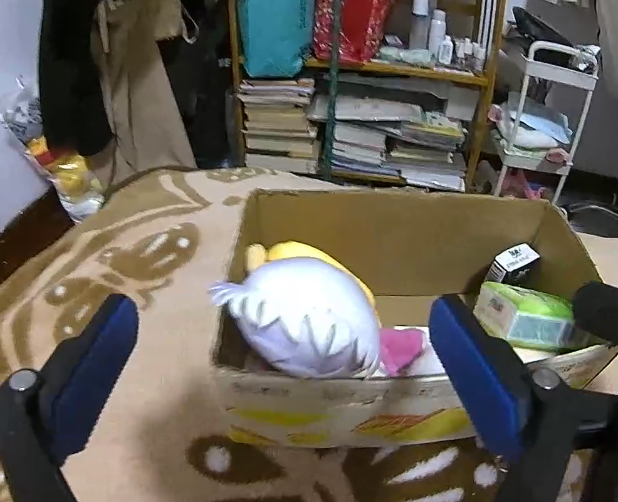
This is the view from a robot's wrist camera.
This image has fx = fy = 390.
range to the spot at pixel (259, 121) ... 99.7 cm.
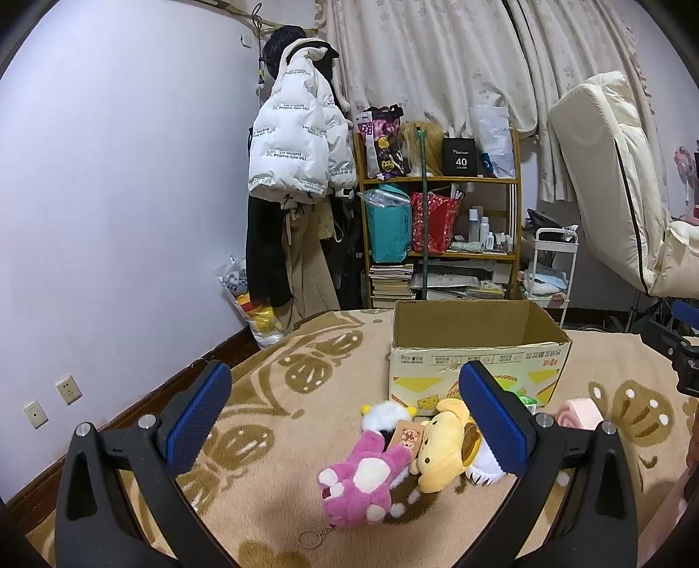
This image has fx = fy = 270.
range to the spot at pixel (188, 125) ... 88.7 cm.
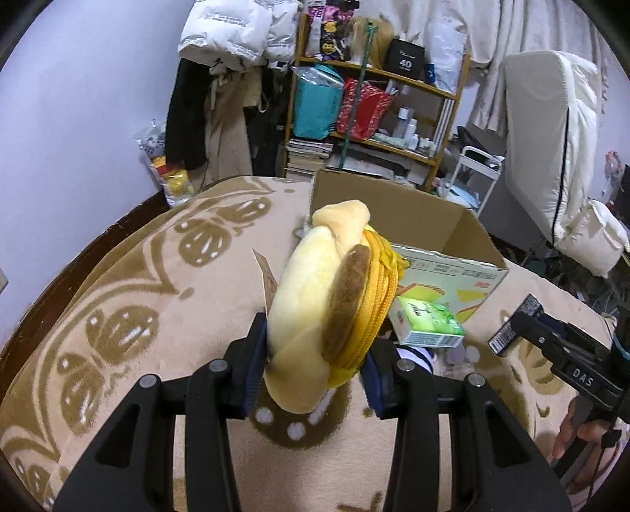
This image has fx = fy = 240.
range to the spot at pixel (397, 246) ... 20.3 cm.
